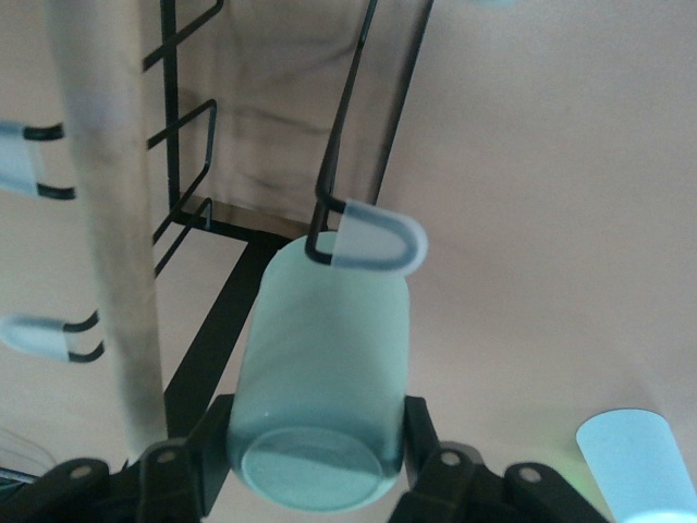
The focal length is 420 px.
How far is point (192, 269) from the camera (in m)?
0.319
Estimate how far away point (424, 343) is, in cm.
34.0
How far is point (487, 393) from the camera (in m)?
0.368
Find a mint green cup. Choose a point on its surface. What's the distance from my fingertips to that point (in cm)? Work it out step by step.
Where the fingertips would meet: at (323, 416), depth ≈ 16.4 cm
Mint green cup: at (318, 413), depth ≈ 11.5 cm
Ahead = object depth - fingertip depth = 11.5 - 16.4 = -4.9 cm
Right of the fingertips ≈ 0.2 cm
Down from the fingertips ≈ -1.9 cm
Distance = √(ahead² + right² + down²) = √((-4.9)² + 0.2² + (-1.9)²) = 5.3 cm
